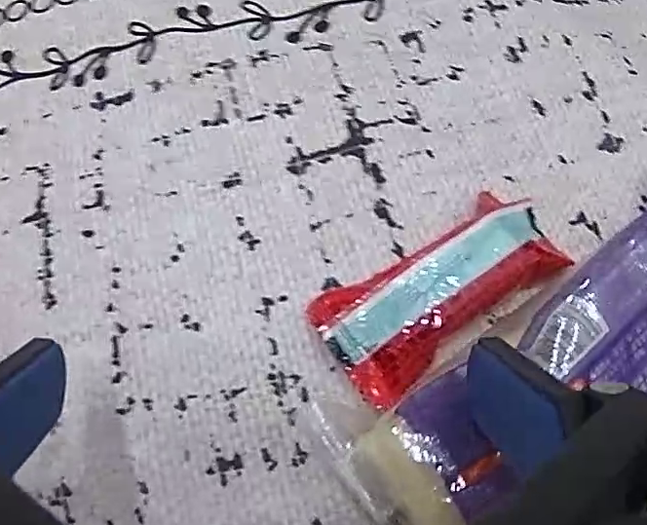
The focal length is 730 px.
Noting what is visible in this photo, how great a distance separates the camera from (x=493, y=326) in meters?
0.180

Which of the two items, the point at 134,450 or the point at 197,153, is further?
the point at 197,153

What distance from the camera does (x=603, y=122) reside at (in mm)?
218

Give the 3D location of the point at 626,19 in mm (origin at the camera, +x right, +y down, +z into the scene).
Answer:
(115, -87, 244)

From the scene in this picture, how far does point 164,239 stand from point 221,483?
7.3 cm

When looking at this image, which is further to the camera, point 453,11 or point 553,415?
point 453,11

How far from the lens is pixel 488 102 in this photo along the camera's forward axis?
22.6cm

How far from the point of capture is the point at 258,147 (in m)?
0.219

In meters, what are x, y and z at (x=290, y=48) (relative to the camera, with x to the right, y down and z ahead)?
(-0.011, -0.072, 0.236)

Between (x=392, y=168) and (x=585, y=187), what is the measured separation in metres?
0.060

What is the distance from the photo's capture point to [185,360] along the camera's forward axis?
188 mm

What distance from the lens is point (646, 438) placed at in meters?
0.086

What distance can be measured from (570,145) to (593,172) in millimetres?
12

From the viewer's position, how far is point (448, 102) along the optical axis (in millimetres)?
227

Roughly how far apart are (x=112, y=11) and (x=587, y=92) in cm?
16.8

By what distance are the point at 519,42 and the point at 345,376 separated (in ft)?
0.428

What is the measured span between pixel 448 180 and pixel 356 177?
1.08 inches

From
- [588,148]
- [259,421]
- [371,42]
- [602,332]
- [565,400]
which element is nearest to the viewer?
[565,400]

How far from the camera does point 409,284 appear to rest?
18.1cm

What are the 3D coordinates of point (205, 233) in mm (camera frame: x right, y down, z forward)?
(-34, -8, 206)

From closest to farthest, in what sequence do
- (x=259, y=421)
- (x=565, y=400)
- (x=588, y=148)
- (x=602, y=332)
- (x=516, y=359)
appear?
(x=565, y=400)
(x=516, y=359)
(x=602, y=332)
(x=259, y=421)
(x=588, y=148)

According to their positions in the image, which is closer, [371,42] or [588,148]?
[588,148]

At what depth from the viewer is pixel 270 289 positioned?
198 millimetres
